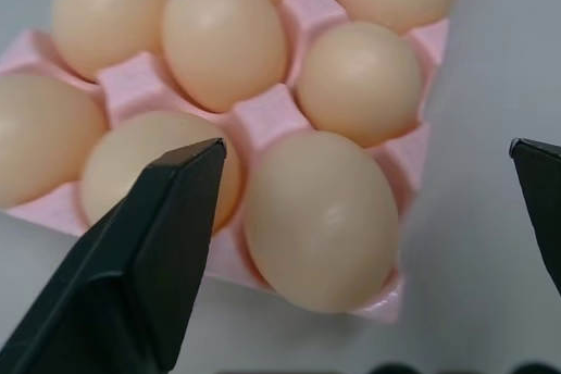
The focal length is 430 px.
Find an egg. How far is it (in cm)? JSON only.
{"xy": [320, 214], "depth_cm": 9.4}
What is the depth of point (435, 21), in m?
0.15
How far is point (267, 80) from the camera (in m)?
0.13
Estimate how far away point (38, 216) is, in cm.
10.6
